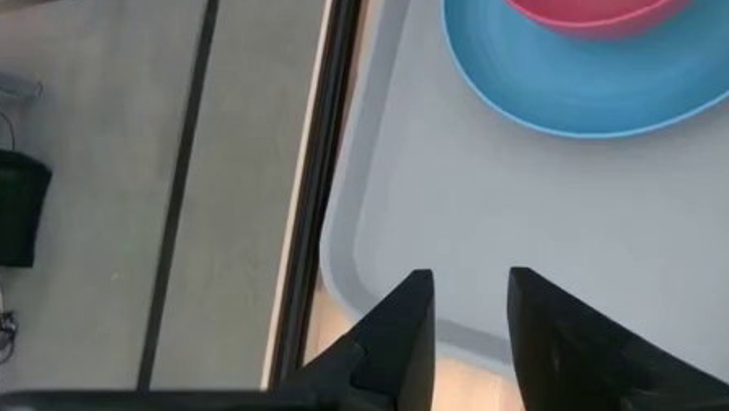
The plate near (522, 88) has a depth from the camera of 0.38m.
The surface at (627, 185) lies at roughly 0.34m from the camera.
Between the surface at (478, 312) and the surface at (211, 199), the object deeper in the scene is the surface at (211, 199).
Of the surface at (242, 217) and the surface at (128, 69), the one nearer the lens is the surface at (242, 217).
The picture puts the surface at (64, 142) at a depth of 2.74m.
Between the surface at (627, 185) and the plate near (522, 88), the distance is 0.10m.
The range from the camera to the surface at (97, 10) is 2.79m.
